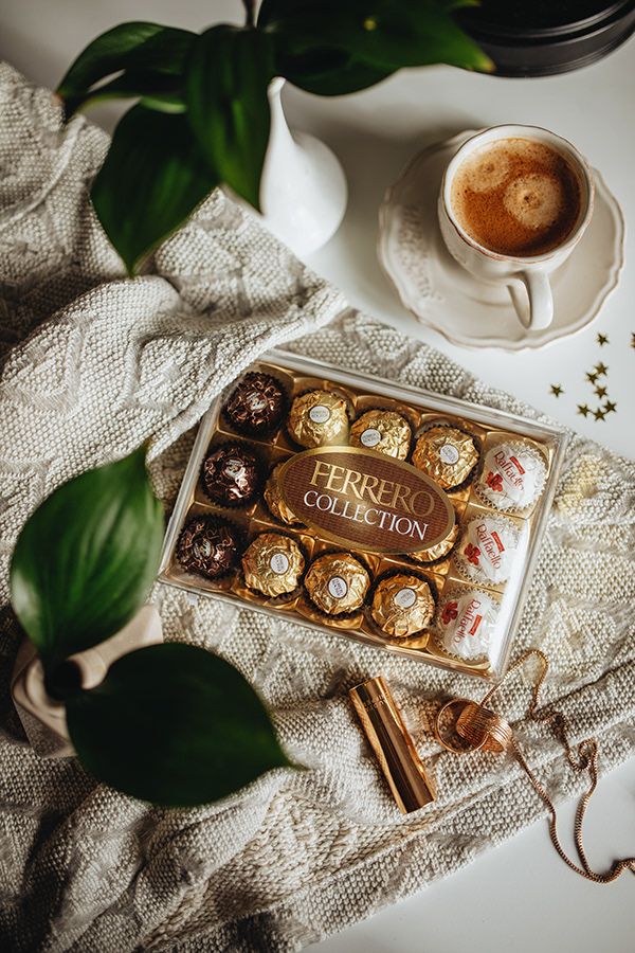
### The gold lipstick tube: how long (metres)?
0.078

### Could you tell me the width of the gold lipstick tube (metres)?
0.022

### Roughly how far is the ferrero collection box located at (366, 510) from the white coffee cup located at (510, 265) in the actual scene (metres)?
0.155

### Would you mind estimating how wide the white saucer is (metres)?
0.137

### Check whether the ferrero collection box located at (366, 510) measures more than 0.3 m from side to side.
no

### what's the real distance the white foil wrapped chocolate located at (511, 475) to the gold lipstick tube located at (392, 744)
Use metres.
0.168

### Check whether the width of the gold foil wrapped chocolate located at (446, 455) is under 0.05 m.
yes

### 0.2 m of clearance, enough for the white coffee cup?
yes

